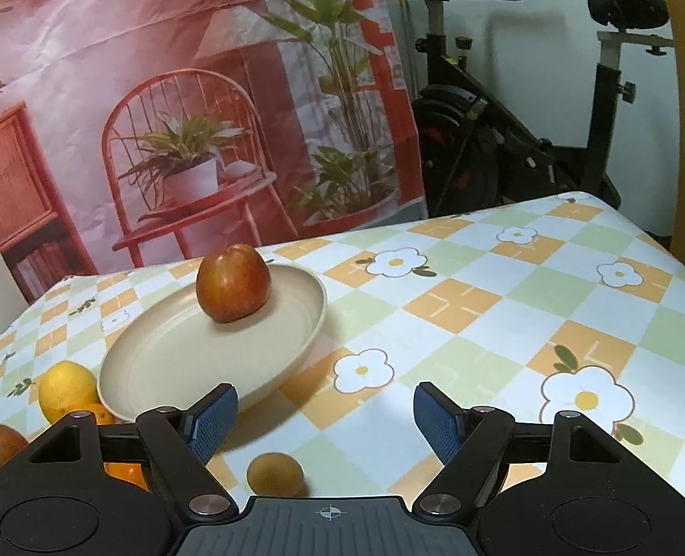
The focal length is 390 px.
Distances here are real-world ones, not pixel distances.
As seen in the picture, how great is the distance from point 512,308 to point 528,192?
3.208 feet

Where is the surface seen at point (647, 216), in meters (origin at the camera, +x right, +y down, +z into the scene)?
(0.981, -0.211, 0.970)

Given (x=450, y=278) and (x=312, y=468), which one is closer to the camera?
(x=312, y=468)

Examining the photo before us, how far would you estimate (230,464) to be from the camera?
203 mm

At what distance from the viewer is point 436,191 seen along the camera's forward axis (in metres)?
1.355

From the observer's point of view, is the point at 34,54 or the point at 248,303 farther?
the point at 34,54

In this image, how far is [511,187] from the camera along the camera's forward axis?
114.9 centimetres

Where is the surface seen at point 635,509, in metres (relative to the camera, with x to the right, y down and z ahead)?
(0.050, 0.038, 0.044)

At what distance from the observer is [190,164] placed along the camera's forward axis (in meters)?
0.887

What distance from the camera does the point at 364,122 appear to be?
1.106 metres

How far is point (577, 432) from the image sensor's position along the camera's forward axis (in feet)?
0.247

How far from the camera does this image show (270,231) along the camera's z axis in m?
1.062

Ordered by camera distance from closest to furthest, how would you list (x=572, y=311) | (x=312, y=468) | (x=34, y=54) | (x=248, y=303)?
(x=312, y=468) < (x=572, y=311) < (x=248, y=303) < (x=34, y=54)

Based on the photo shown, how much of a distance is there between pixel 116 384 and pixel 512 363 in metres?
0.290

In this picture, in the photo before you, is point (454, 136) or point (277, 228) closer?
point (277, 228)

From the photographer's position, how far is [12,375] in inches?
13.72

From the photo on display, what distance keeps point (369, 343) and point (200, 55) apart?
0.873 meters

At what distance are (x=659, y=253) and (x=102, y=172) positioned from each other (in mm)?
1008

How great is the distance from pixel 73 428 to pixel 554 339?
0.253 metres

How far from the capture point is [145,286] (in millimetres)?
472

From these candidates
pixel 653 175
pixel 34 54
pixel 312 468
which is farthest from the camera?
pixel 653 175

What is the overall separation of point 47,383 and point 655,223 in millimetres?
1445

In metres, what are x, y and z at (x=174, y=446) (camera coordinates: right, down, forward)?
(-0.035, 0.035, 0.072)
